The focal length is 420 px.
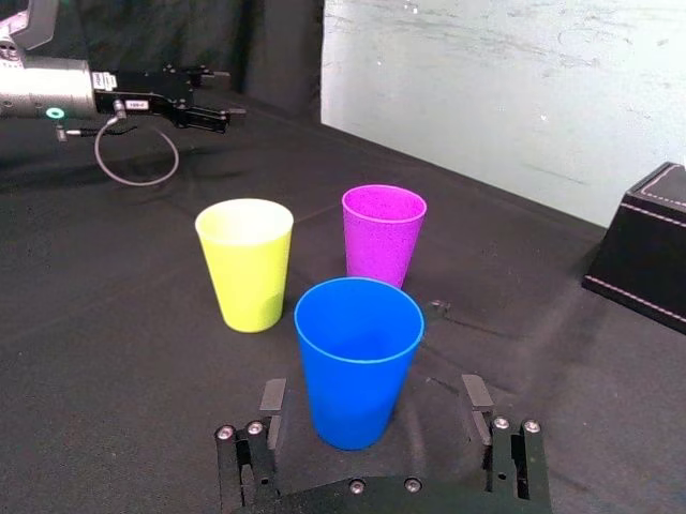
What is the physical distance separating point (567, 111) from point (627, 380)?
0.56 m

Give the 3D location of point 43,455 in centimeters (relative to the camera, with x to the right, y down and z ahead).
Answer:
(-16.0, 10.1, 22.1)

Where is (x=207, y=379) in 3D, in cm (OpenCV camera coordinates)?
(-9.0, 7.4, 27.0)

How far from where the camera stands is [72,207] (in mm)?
444

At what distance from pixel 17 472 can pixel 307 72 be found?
924 mm

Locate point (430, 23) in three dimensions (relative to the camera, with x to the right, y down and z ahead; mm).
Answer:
(165, -478, 830)

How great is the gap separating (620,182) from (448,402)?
1.974 feet

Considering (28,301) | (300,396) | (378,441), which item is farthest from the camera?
(28,301)

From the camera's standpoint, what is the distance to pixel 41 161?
0.54m

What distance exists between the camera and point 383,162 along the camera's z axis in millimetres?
618

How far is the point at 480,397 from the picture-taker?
166 mm

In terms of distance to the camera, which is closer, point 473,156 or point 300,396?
point 300,396

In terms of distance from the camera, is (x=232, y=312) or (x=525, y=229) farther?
(x=525, y=229)

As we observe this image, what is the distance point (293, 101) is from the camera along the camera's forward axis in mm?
986

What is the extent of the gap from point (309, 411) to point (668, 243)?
29.8 cm

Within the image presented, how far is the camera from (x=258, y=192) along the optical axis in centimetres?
50.7

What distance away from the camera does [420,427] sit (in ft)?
0.83

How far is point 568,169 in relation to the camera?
0.73 meters

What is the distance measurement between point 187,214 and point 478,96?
61.7cm

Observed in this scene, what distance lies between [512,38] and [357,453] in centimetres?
75.6

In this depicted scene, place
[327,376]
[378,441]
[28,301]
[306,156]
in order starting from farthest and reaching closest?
[306,156]
[28,301]
[378,441]
[327,376]

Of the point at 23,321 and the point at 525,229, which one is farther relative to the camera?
the point at 525,229

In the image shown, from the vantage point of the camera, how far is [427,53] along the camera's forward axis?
85.6 centimetres
